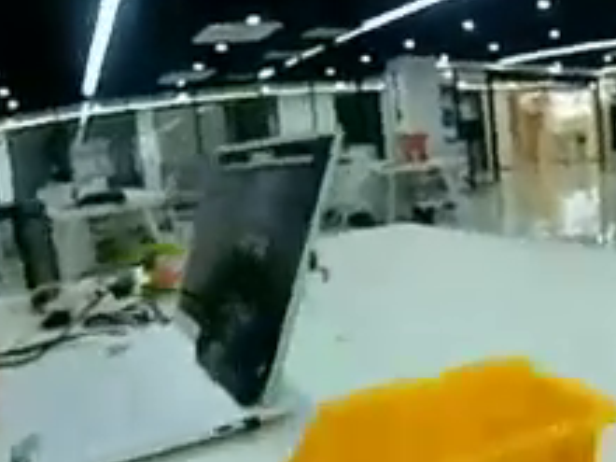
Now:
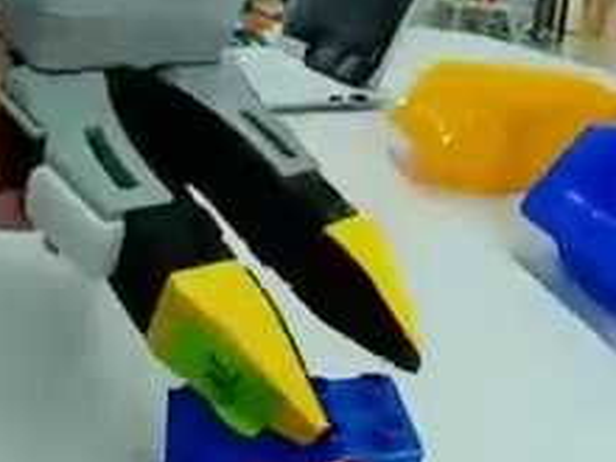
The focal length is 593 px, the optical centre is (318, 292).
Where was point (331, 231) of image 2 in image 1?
out of view
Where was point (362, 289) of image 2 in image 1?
out of view
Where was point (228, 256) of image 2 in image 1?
out of view
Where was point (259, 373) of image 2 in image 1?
out of view
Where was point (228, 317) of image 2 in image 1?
out of view
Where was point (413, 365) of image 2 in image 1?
out of view
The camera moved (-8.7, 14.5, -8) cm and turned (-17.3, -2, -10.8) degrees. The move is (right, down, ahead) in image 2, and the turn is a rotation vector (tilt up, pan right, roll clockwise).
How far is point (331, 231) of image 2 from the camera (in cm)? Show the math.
Match in image 1: out of view, so can't triangulate
Depth ≈ 17.1 cm
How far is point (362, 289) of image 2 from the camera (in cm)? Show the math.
Match in image 1: out of view, so can't triangulate
Depth ≈ 16.9 cm
